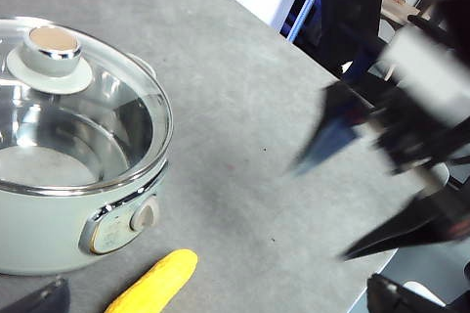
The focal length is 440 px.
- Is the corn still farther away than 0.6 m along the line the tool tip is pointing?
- No.
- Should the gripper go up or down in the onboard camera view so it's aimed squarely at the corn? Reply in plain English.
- Move the hand down.
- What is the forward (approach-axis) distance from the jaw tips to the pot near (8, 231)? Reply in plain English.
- Looks like 0.213 m.
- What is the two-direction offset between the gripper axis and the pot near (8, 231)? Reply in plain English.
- Shift 0.170 m to the left and 0.077 m down.
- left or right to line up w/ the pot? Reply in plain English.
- That's left.
